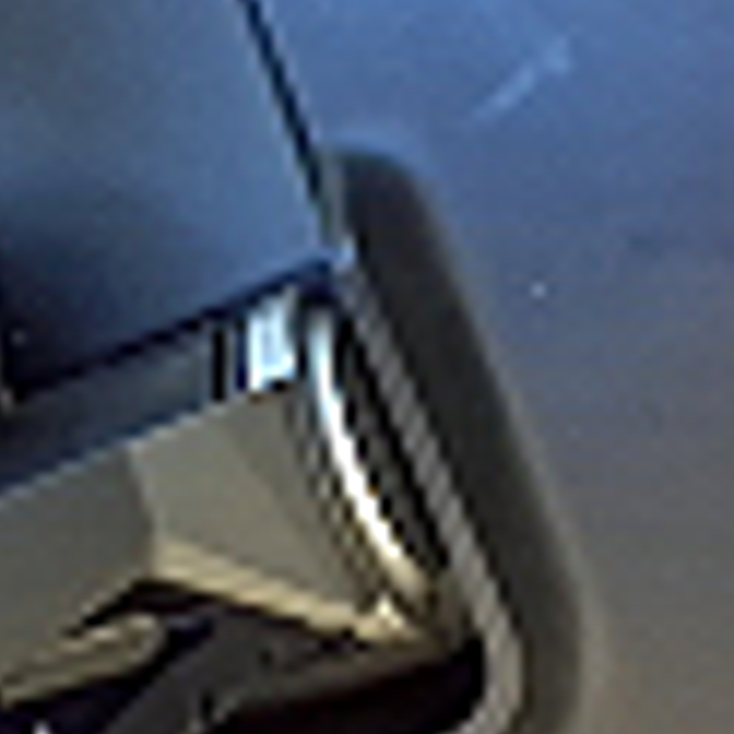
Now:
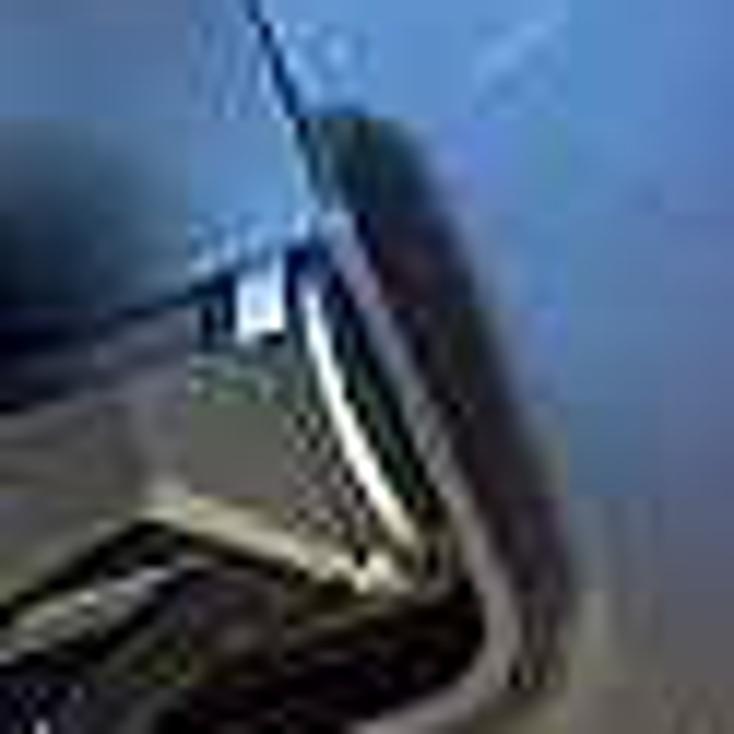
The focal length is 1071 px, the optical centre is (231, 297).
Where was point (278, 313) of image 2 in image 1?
[287, 359]
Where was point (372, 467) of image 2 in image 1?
[372, 506]
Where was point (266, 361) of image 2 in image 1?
[275, 406]
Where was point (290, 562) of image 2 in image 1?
[297, 616]
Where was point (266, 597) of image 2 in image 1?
[267, 652]
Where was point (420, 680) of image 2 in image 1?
[421, 721]
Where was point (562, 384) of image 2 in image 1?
[567, 427]
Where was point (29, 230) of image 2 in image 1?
[38, 257]
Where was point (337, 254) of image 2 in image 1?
[345, 297]
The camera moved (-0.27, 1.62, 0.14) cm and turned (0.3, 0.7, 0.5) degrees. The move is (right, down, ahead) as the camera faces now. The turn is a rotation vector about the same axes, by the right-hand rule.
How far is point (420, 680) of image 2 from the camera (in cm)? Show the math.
Match in image 1: (421, 721)
Lens distortion: small
With the camera's turn undone = (421, 721) rotated by (-0.3, -0.7, -0.5) degrees = (412, 725)
Parallax in y = 725 - 680 = 45 px
Pixels from centre = 725 - 297 = 428 px
Depth = (focal length · move down - pixels from centre · move ahead) / parallax = (1071 · 1.62 - 428 · 0.14) / 45 = (1735.02 - 59.92) / 45 = 1675.1 / 45 = 37.2 cm
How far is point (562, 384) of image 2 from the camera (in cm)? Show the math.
Match in image 1: (567, 427)
Lens distortion: small
With the camera's turn undone = (567, 427) rotated by (-0.3, -0.7, -0.5) degrees = (554, 429)
Parallax in y = 429 - 384 = 45 px
Pixels from centre = 429 - 297 = 132 px
Depth = (focal length · move down - pixels from centre · move ahead) / parallax = (1071 · 1.62 - 132 · 0.14) / 45 = (1735.02 - 18.48) / 45 = 1716.54 / 45 = 38.1 cm
